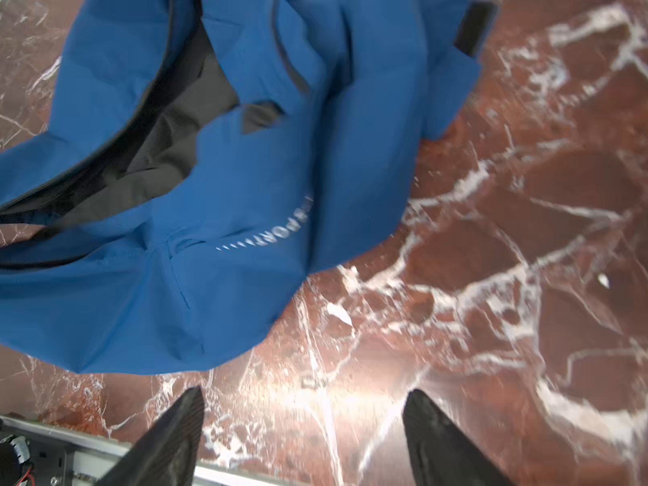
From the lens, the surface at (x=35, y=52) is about 44.2 centimetres away.
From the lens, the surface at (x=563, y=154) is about 24.1 centimetres away.
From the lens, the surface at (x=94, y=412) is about 32.5 centimetres away.
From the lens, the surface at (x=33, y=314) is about 20.7 centimetres away.
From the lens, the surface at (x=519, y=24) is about 25.9 centimetres away.
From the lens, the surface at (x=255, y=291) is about 21.8 centimetres away.
